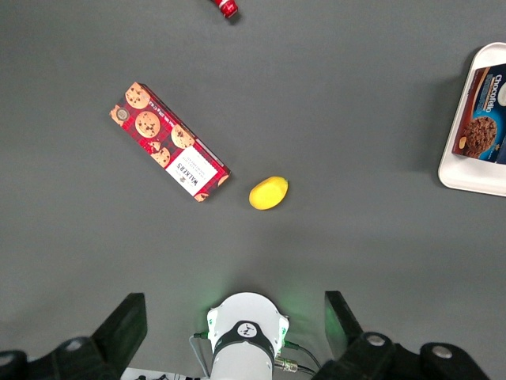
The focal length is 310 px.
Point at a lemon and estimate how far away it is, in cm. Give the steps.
Position in the image: (269, 193)
Edges: (249, 203), (288, 184)
Span in pixels = √((288 - 249)² + (203 - 184)²) = 43 px
Physical span ≈ 8.4 cm
Depth = focal length × physical span / span in pixels = 310 × 8.4 / 43 = 60.6 cm
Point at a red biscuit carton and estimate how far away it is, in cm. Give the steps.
Position in the image: (168, 142)
Edges: (124, 97), (215, 188)
Span in pixels = √((215 - 124)² + (188 - 97)²) = 129 px
Physical span ≈ 23.7 cm
Depth = focal length × physical span / span in pixels = 310 × 23.7 / 129 = 57.0 cm
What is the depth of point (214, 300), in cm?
72.1
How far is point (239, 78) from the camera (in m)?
0.572
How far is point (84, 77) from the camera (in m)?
0.579
